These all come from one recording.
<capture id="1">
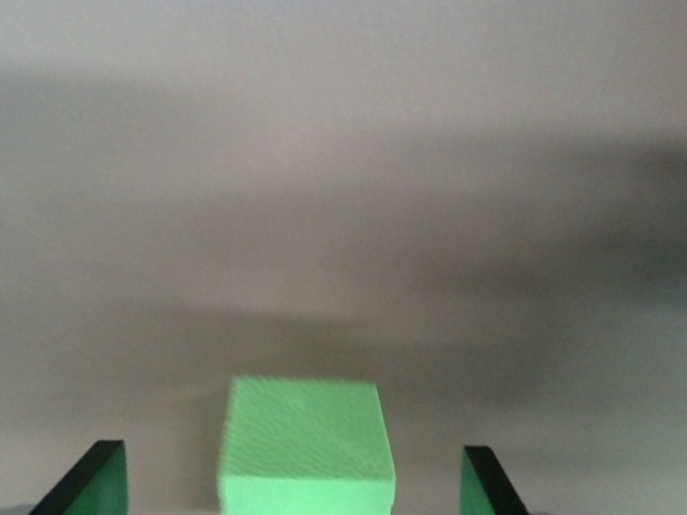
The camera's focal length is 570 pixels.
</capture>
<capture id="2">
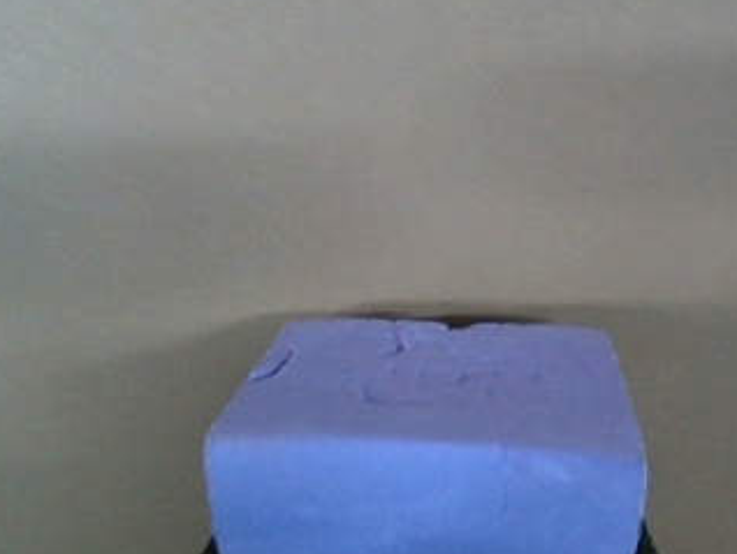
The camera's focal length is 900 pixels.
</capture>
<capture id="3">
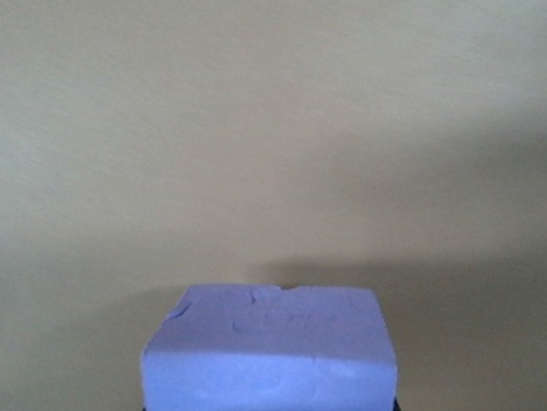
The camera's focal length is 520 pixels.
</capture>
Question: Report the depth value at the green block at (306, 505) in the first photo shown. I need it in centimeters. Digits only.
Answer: 17.1

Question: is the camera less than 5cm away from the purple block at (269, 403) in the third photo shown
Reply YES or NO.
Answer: NO

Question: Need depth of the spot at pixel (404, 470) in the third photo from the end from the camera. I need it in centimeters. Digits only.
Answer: 27.7

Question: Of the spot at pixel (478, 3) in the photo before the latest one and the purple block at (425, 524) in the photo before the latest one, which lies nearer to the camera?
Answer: purple block at (425, 524) in the photo before the latest one

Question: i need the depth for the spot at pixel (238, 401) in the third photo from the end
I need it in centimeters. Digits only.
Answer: 20.0

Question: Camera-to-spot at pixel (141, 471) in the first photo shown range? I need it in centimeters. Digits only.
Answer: 26.5

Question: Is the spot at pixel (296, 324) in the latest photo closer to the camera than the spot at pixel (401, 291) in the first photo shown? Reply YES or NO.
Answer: YES

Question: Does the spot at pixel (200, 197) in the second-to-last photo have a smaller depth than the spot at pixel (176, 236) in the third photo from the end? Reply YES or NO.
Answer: YES

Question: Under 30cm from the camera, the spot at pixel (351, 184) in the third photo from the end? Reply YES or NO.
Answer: YES

